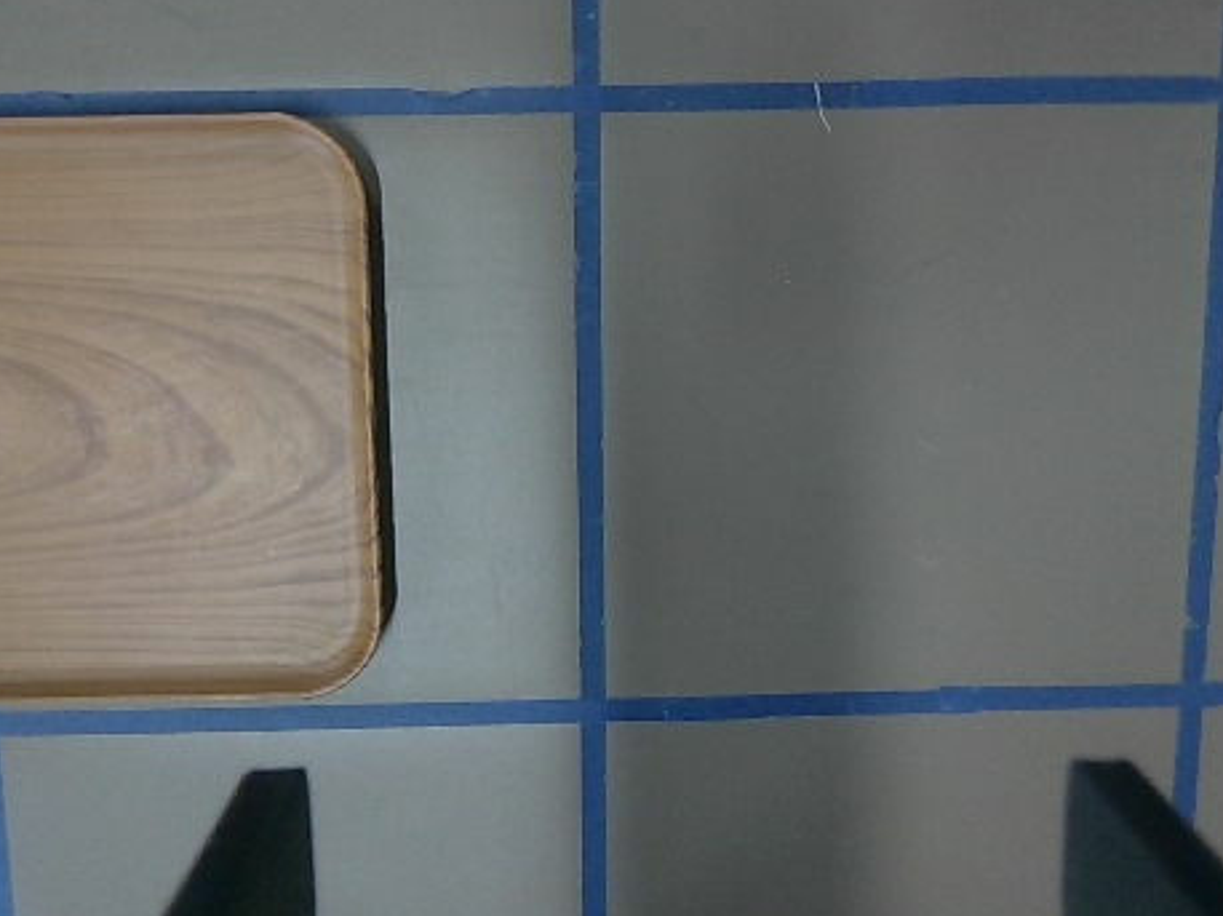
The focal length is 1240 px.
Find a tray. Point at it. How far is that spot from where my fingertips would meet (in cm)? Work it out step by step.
Where the fingertips would meet: pixel (679, 794), depth: about 16.0 cm
Tray: pixel (52, 393), depth: about 47.1 cm
Ahead = object depth - fingertip depth = 47.1 - 16.0 = 31.1 cm
Right of the fingertips: about -21.6 cm
Down from the fingertips: about -4.0 cm
Total distance = sqrt(ahead^2 + right^2 + down^2) = sqrt(31.1^2 + (-21.6)^2 + (-4.0)^2) = 38.1 cm
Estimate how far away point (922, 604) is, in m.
0.492
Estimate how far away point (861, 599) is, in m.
0.491
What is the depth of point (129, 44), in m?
0.453
